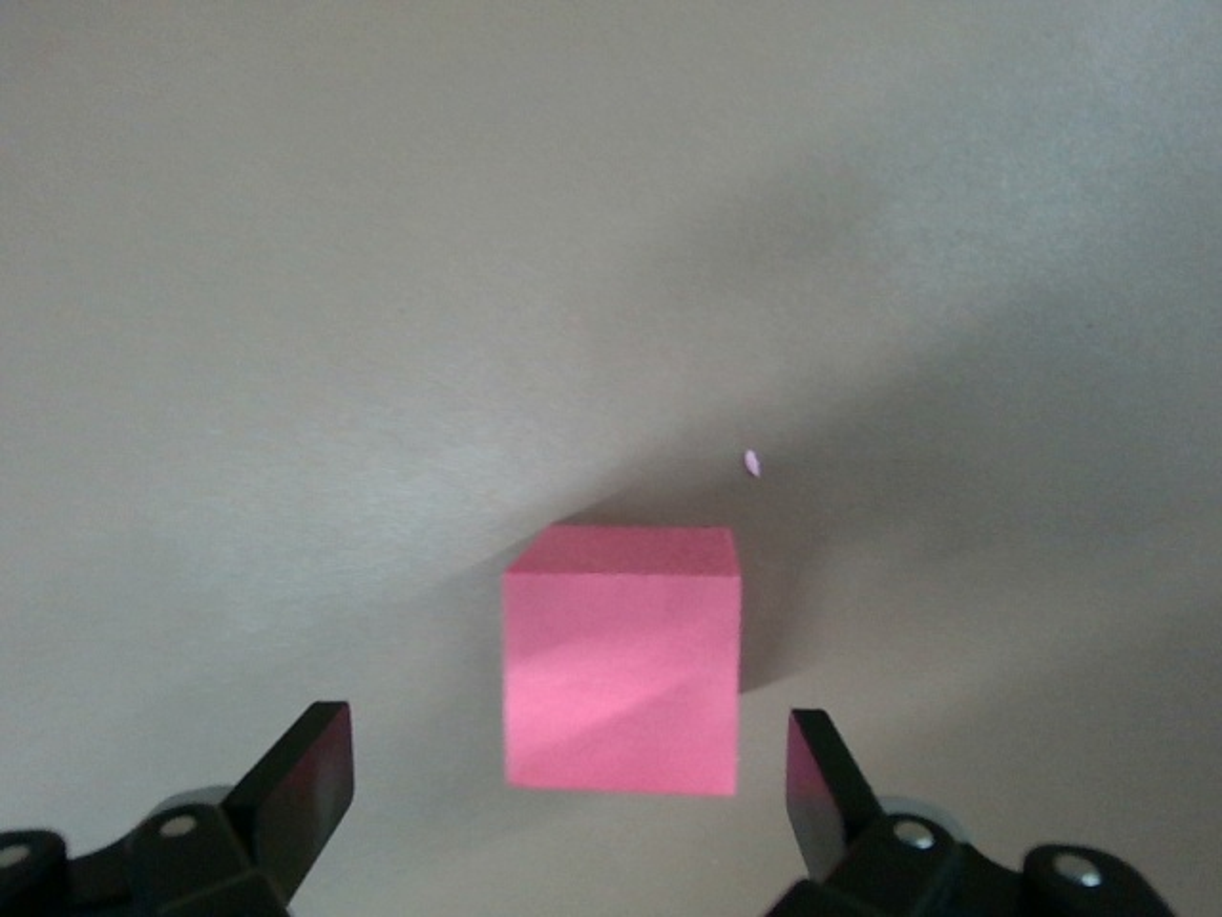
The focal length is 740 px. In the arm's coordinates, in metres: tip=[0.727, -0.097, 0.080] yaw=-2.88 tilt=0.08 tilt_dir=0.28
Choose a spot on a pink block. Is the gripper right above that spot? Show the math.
Pink block: at (621, 616)
Where the gripper would land: (585, 700)
Offset right in the picture: about 0.009 m
Offset up in the picture: about 0.021 m
Picture right, in the arm's axes = (cos(yaw), sin(yaw)) = (cos(-2.88), sin(-2.88)) = (-0.966, -0.259)
Picture up, in the arm's axes = (-sin(yaw), cos(yaw)) = (0.259, -0.966)
Move = offset right * picture right + offset up * picture up = 0.009 * (-0.966, -0.259) + 0.021 * (0.259, -0.966) = (-0.003, -0.023) m
New position = tip + move = (0.727, -0.097) + (-0.003, -0.023) = (0.724, -0.120) m
Length of the move = sqrt((-0.003)^2 + (-0.023)^2) = 0.023 m
Lined up (within 0.02 m)? 0.023 >= 0.02, so no
